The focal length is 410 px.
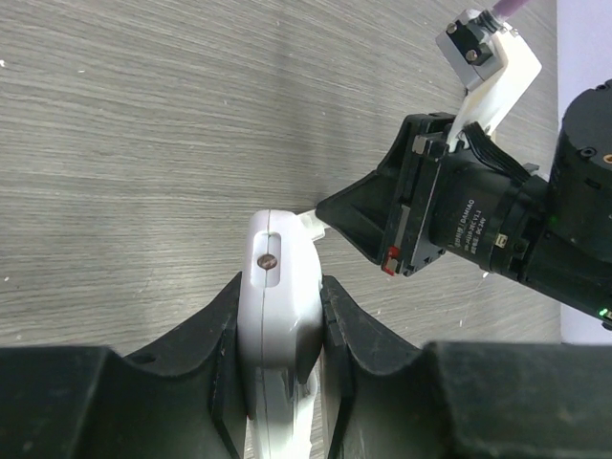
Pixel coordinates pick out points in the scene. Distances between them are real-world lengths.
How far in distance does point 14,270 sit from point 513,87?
0.28m

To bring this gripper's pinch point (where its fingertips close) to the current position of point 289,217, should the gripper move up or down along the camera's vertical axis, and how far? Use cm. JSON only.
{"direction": "up", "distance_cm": 2.2}

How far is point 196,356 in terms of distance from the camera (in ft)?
0.24

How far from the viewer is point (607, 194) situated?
6.20 inches

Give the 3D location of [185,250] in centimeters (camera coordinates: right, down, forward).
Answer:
(-7.8, 1.3, 26.3)

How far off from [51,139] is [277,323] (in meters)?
0.19

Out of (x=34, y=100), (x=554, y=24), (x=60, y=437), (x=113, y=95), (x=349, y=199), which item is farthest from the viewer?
(x=554, y=24)

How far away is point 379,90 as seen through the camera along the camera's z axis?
0.40 m

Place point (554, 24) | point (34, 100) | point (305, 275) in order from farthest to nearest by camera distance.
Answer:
point (554, 24) → point (34, 100) → point (305, 275)

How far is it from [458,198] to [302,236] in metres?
0.15

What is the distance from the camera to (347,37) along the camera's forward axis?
0.37 m

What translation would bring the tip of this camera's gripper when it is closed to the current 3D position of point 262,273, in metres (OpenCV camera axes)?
(-0.002, -0.008, -0.046)

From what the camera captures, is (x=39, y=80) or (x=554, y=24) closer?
(x=39, y=80)

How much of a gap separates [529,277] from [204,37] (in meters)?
0.25

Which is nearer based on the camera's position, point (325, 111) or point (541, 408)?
point (541, 408)

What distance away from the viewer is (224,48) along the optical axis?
0.29 meters

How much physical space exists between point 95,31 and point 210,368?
0.23m

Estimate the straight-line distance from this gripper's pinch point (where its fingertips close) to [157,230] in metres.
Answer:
0.13

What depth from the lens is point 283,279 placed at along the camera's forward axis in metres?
0.10

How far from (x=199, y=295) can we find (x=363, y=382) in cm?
23.0

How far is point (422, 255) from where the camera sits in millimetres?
263

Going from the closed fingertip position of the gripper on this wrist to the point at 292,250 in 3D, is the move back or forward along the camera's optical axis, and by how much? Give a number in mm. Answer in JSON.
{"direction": "back", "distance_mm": 41}

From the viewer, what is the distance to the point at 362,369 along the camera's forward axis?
0.195ft

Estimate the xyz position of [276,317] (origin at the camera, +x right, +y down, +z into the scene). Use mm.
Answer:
(-7, 20, 95)

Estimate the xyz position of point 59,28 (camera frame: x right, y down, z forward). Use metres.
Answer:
(-0.133, -0.109, 0.216)

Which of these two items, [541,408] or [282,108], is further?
[282,108]

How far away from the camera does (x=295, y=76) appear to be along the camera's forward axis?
32.9cm
